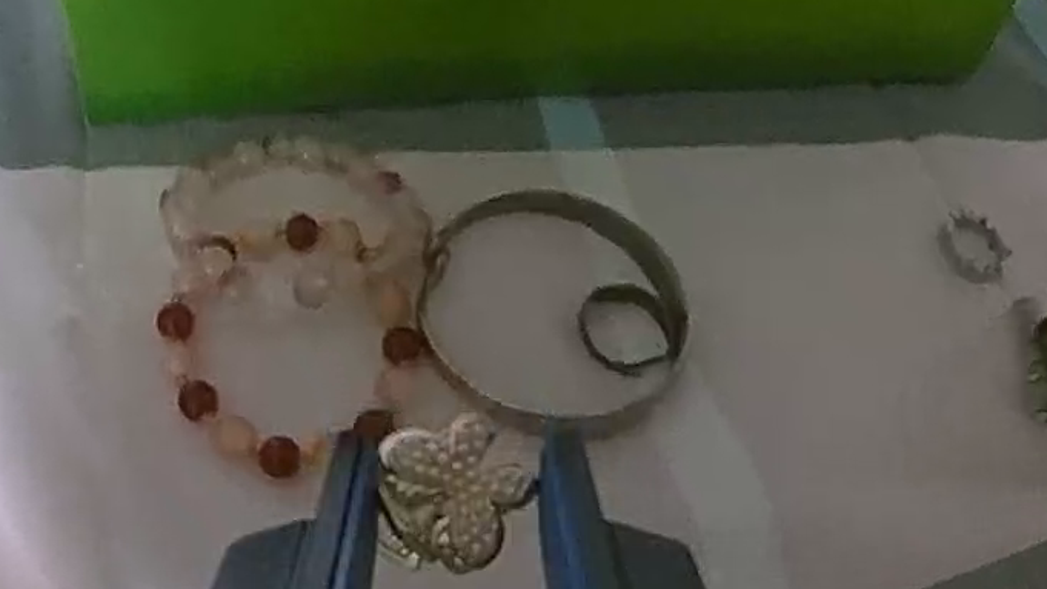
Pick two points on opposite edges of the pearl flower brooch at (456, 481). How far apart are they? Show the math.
Actual span ≈ 2.0 cm
Edges: (451, 423), (464, 572)
Apparent span = √((464 - 451)² + (572 - 423)²) = 150 px
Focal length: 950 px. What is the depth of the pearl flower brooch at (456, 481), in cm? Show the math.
Distance = focal length · actual span / apparent span = 950 · 2.0 / 150 = 12.7 cm
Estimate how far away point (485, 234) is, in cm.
21.6
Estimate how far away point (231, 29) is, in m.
0.207
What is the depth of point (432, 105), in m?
0.242
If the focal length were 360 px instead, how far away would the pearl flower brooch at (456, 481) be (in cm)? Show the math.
Distance = focal length · actual span / apparent span = 360 · 2.0 / 150 = 4.8 cm
